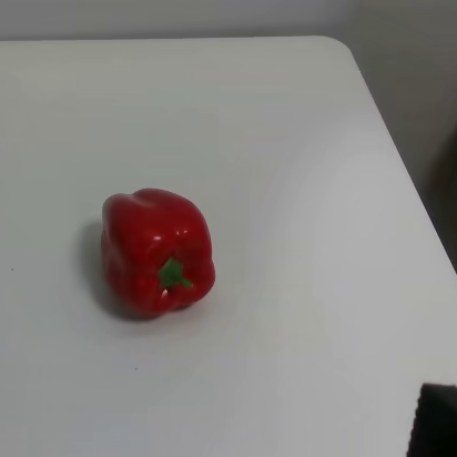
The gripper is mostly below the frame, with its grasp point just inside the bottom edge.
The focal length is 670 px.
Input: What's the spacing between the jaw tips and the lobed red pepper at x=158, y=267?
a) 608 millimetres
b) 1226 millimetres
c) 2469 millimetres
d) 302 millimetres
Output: d
